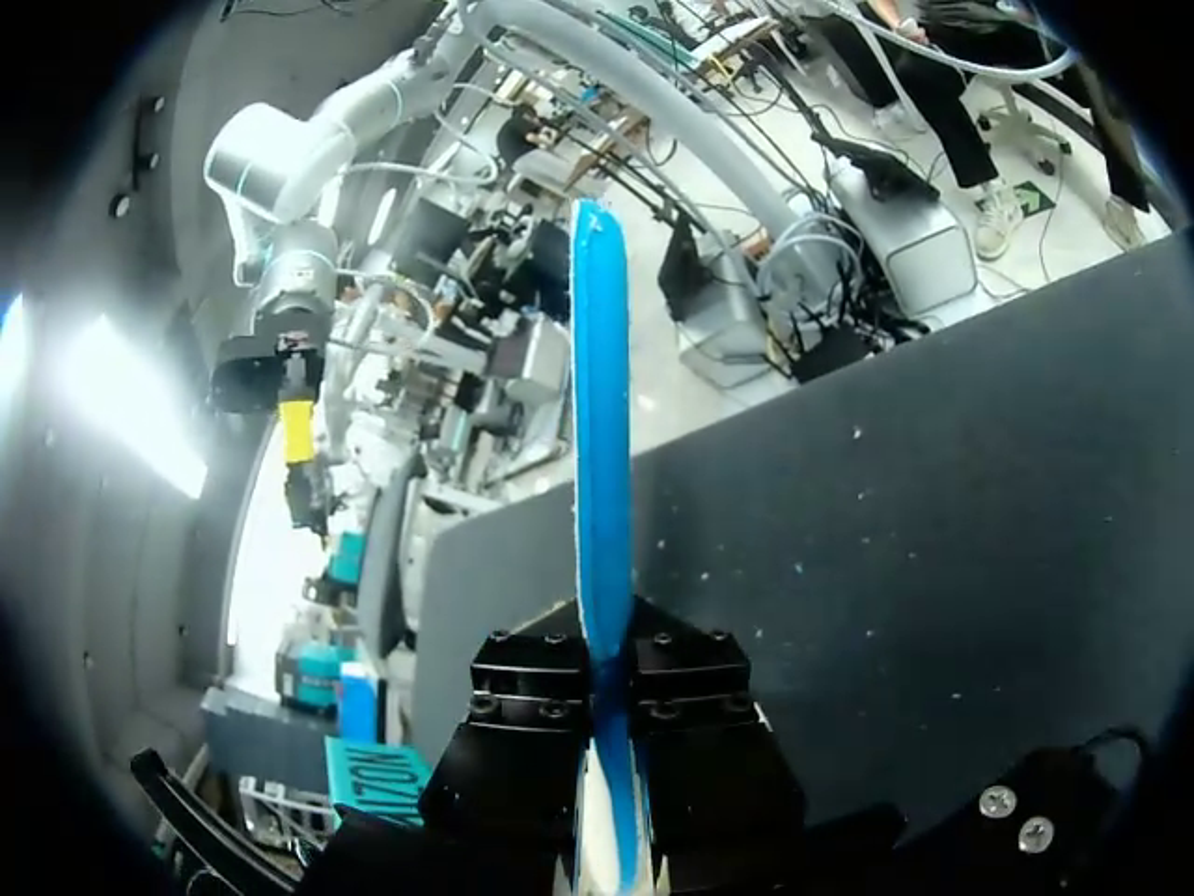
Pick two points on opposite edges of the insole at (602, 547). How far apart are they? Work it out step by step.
Real size: about 1.2 cm
Endpoints: (577, 548), (631, 546)
Size in the image = sqrt((631 - 577)^2 + (548 - 546)^2) = 54 px
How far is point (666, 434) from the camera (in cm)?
138.6
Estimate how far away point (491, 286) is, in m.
2.084
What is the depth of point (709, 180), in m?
1.699
